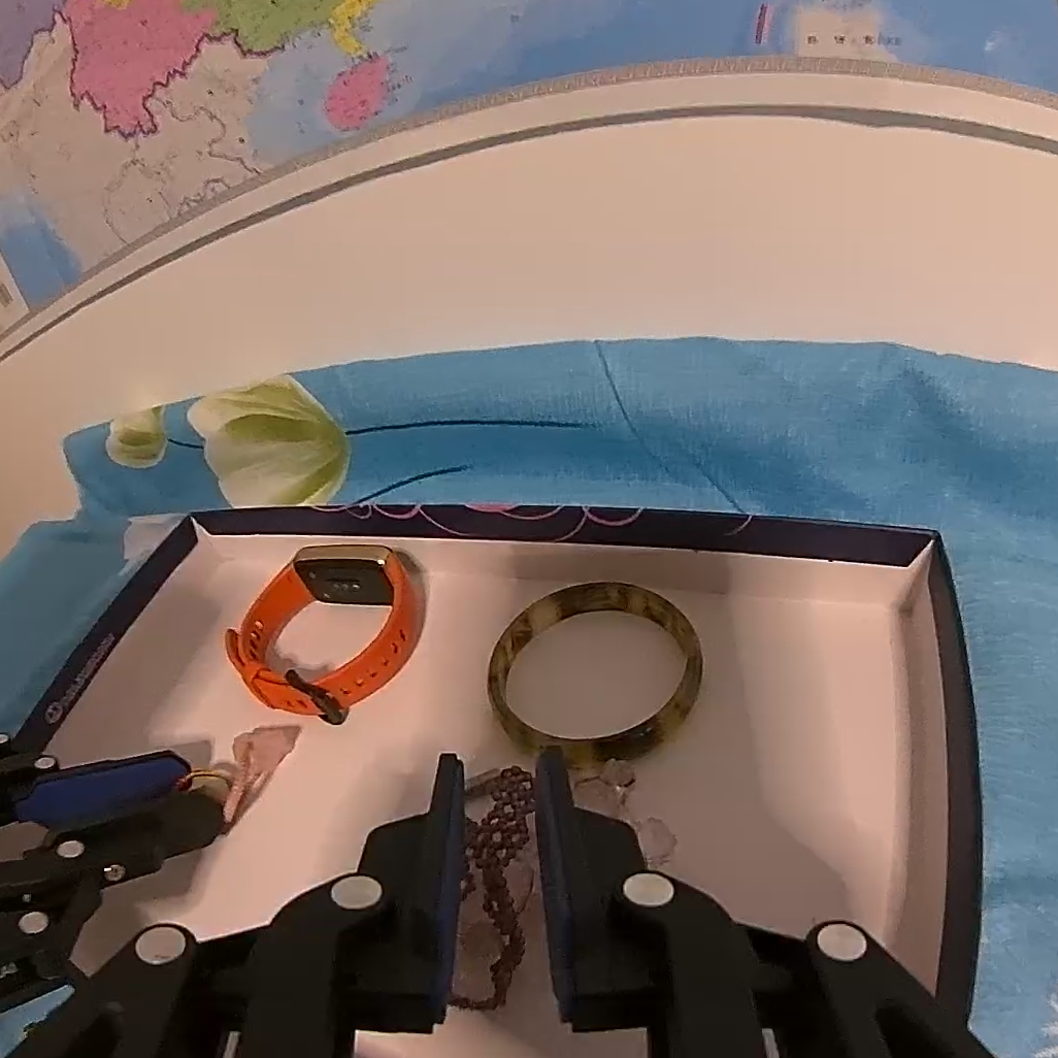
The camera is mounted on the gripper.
Question: If the picture were flipped upside down, would the orange watch be below the map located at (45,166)? Return JSON.
Answer: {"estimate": "no"}

Question: If the picture were rotated 90 degrees to the right, would the map sit below or above the orange watch? Return JSON.
Answer: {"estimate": "above"}

Question: If a cover slid in from the right edge of the image, would the map be hidden after or before the orange watch? Return JSON.
Answer: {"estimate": "after"}

Question: In pixel coordinates where y counts downward from the top row, which of the orange watch or the map has the larger y value? Return JSON.
Answer: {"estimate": "the orange watch"}

